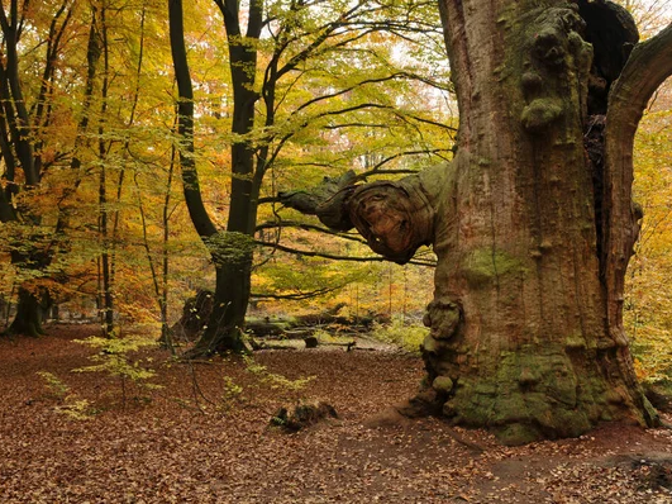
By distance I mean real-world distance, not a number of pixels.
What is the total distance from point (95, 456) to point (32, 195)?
310 inches

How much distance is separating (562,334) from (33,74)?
1677 cm

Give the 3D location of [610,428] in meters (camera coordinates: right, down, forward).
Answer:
(2.04, 1.31, 3.45)

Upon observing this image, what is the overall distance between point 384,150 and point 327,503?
328 inches

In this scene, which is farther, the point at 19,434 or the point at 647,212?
the point at 647,212

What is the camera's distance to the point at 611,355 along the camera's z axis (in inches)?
146

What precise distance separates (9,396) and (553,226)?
24.9ft

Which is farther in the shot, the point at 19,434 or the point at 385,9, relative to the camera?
the point at 385,9

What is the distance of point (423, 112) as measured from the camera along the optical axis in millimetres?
9505

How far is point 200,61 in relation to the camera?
11.9 metres

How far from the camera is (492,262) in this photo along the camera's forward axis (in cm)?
381

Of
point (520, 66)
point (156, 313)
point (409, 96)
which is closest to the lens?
point (520, 66)

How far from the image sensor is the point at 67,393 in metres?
7.01

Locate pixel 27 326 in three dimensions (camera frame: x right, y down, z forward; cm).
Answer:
(-871, 209, 1338)

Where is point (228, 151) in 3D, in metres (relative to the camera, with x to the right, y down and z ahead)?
(-3.40, -3.18, 14.90)

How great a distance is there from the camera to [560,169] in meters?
3.75

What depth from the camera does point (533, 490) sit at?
9.40ft

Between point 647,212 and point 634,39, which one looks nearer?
point 634,39

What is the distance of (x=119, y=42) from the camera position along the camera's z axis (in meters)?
11.1

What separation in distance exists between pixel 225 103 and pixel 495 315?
11456mm

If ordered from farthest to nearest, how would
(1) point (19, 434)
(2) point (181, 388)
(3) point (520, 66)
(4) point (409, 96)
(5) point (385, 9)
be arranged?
(4) point (409, 96)
(5) point (385, 9)
(2) point (181, 388)
(1) point (19, 434)
(3) point (520, 66)

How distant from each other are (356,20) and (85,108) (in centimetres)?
518

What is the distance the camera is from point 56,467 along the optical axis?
4.01 meters
